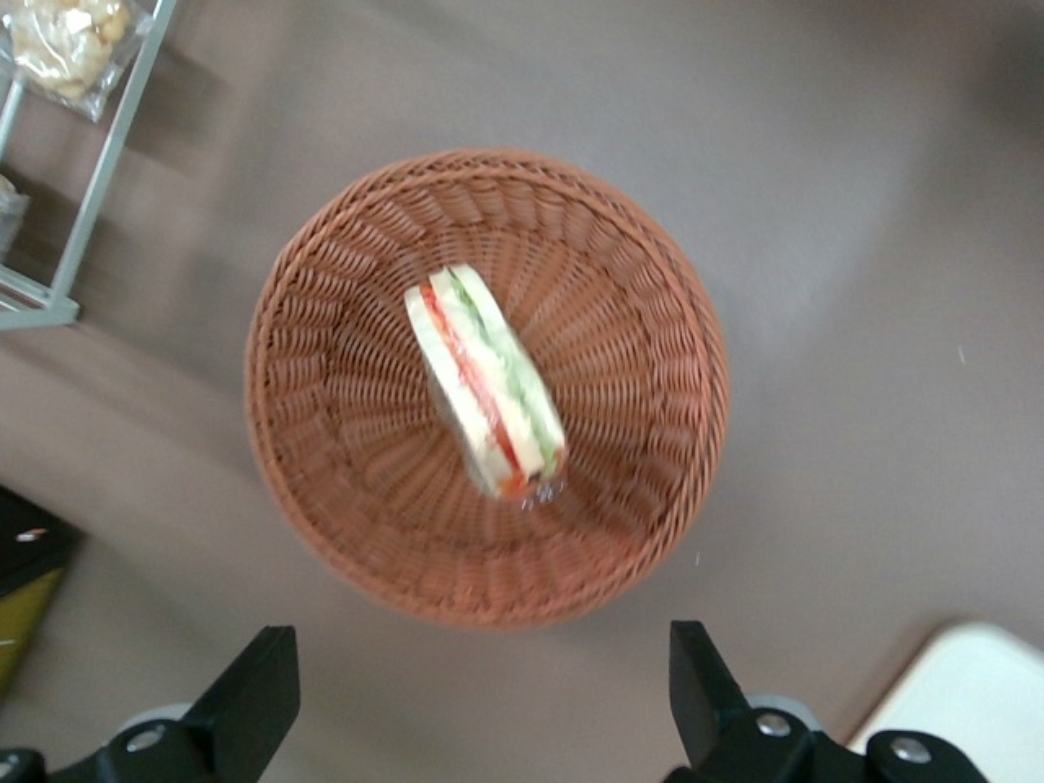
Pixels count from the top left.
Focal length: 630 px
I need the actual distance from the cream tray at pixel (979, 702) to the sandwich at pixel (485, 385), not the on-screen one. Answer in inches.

Best guess: 17.1 in.

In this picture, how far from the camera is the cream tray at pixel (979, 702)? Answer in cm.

It's 45.7 cm away.

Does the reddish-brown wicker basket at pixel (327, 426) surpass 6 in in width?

Yes.

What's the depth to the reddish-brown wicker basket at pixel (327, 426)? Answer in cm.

It's about 43.5 cm away.

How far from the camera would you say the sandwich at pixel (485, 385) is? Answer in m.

The camera is 0.334 m from the sandwich at pixel (485, 385).

